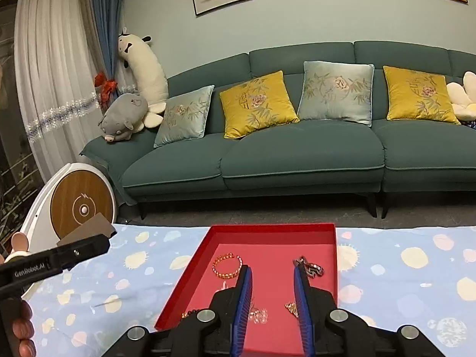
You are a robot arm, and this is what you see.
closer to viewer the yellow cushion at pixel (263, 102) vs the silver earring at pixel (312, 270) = The silver earring.
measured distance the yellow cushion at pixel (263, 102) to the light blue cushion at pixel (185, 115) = 50.8 cm.
